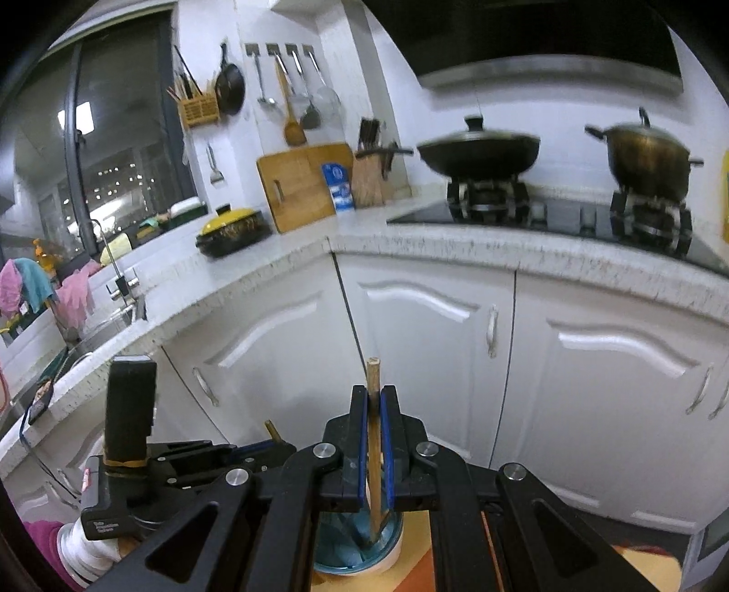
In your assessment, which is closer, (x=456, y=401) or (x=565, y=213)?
(x=565, y=213)

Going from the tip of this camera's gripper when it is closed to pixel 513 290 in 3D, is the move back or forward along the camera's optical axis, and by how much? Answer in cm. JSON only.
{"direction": "forward", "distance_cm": 29.7}

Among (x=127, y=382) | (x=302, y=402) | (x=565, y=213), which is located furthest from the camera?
(x=302, y=402)

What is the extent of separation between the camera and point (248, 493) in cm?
6.1

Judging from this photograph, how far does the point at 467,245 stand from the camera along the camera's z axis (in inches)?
16.53

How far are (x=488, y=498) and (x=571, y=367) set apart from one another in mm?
474

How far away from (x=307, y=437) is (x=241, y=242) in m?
0.650

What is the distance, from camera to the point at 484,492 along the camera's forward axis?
0.208 feet

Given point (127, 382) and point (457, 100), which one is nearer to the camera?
point (127, 382)

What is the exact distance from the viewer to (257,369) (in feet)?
2.039

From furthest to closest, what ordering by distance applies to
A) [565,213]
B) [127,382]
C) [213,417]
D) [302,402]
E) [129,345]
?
[302,402], [213,417], [565,213], [129,345], [127,382]

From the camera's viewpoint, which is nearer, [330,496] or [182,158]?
[330,496]

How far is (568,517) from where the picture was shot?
45mm

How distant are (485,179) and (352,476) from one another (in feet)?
2.290

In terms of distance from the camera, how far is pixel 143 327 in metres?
0.423

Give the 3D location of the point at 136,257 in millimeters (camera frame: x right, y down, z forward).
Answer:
(-833, -238, 745)

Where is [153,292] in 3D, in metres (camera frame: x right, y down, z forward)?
(-0.686, -0.100, 0.709)

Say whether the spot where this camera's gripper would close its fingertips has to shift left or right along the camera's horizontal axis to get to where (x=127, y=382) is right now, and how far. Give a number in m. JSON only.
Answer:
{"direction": "left", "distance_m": 0.117}

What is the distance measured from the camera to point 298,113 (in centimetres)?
78.5

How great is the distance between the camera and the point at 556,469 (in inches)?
20.54

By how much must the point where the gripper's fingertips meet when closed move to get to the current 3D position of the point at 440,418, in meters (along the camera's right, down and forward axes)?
(0.212, 0.238, 0.630)

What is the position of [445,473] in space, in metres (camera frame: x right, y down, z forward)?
(0.022, 0.043, 0.070)

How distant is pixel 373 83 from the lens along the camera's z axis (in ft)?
2.600

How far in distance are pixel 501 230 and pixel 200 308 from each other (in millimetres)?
571

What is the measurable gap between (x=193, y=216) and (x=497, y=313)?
1.081m

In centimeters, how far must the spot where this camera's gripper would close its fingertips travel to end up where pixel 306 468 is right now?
6.0

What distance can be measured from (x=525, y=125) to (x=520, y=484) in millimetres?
1006
